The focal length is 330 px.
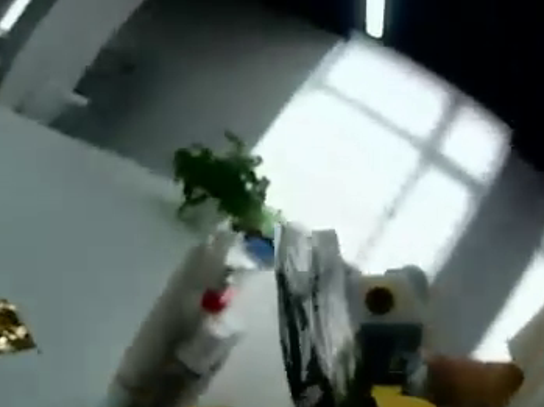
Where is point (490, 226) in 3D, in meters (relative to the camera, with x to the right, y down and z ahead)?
(1.775, 0.143, 2.281)

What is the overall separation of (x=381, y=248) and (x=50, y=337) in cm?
242.9

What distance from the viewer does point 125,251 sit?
1.855 feet

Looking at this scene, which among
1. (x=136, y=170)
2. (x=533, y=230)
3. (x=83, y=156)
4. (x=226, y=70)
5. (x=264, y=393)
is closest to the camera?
(x=264, y=393)

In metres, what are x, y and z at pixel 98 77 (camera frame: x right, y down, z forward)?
(-1.845, -1.392, 3.016)

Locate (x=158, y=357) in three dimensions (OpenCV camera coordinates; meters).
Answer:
(-0.092, 0.119, 0.230)

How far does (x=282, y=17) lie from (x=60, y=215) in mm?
3035

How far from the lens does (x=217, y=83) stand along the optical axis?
9.327 ft

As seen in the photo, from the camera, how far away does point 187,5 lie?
9.951 feet

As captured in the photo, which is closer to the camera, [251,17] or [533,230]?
[533,230]

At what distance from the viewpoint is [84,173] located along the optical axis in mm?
830

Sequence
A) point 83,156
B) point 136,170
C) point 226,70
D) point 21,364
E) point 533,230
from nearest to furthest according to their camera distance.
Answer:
point 21,364 → point 83,156 → point 136,170 → point 533,230 → point 226,70

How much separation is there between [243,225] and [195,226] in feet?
0.579

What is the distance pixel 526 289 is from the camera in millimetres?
2123

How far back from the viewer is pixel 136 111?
2.914m

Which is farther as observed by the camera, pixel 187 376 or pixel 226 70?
pixel 226 70

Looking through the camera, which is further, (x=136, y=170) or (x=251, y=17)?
(x=251, y=17)

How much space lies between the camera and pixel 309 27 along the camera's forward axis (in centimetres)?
282.4

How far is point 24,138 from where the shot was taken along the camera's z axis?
71.5cm

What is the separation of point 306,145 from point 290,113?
12.78 inches

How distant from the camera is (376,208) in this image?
248.1cm

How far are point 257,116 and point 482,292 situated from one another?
236.4cm

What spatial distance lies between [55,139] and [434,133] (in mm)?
2616
